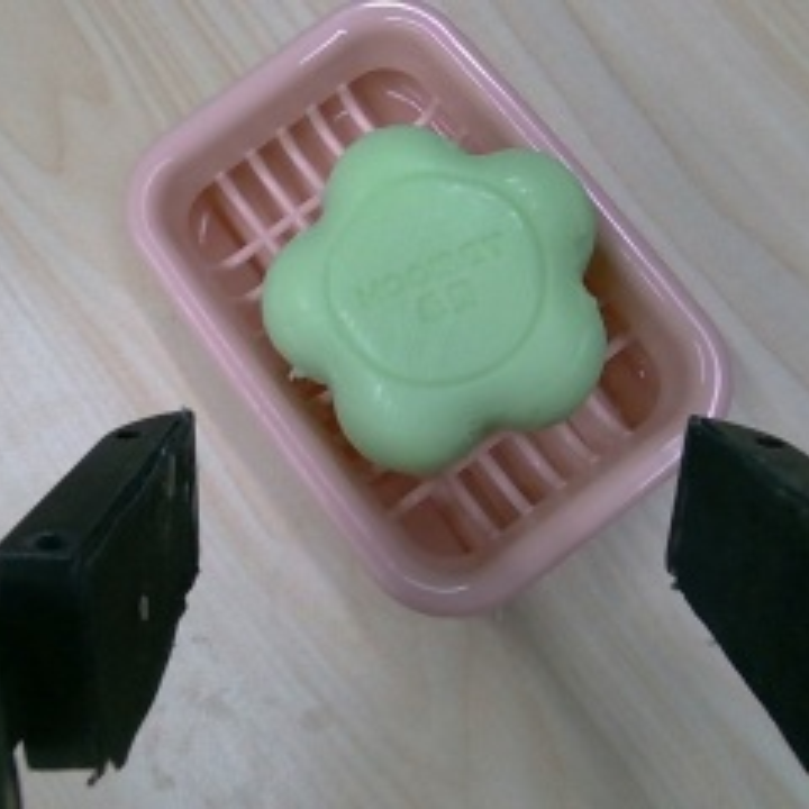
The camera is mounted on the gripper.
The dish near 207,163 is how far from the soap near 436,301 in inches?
Taking depth into account, the soap near 436,301 and the dish near 207,163 are 2.7 inches apart.

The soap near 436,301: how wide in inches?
The real width of the soap near 436,301 is roughly 2.3 inches.

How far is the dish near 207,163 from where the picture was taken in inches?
As far as I can tell, the dish near 207,163 is 6.4 inches from the camera.

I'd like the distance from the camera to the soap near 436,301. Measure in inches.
The soap near 436,301 appears at a camera distance of 5.1 inches.

